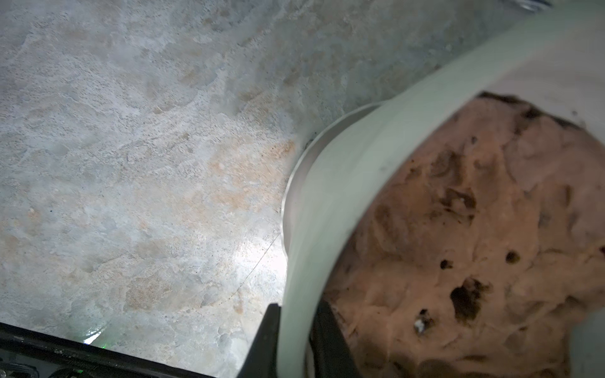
The depth of point column 356, row 85 is 20.4 cm.
The depth of point column 123, row 44 is 19.8 cm.
The depth of point column 385, row 325 is 11.2 cm.
